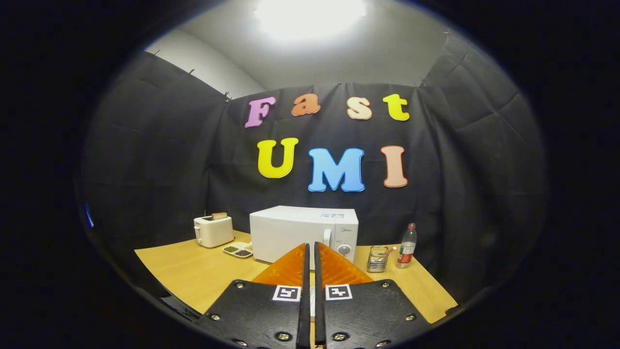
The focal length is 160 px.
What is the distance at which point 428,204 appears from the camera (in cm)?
77.4

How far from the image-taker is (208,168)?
106.6 centimetres

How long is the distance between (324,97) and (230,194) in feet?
3.561

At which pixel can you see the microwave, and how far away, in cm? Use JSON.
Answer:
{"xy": [303, 232], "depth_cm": 48.6}

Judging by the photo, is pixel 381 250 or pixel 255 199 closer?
pixel 381 250

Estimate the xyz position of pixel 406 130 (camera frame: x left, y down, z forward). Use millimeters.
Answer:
(-610, -385, 890)

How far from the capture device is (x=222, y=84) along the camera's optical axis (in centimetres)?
147.7

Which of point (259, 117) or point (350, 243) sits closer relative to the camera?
point (350, 243)

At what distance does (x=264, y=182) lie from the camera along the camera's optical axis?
3.294ft

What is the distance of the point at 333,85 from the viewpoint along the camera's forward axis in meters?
1.065

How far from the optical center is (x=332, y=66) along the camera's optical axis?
179.7 cm

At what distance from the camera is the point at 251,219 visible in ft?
1.734

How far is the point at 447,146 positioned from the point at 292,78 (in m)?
2.551

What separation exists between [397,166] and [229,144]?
4.009 ft

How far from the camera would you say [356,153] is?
0.927 metres

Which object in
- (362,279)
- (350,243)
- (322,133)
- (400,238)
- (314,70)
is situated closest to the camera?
(362,279)

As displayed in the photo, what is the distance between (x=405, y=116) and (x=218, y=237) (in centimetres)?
142.2

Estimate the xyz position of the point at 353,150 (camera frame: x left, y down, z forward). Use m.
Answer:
(-0.237, -0.212, 0.933)
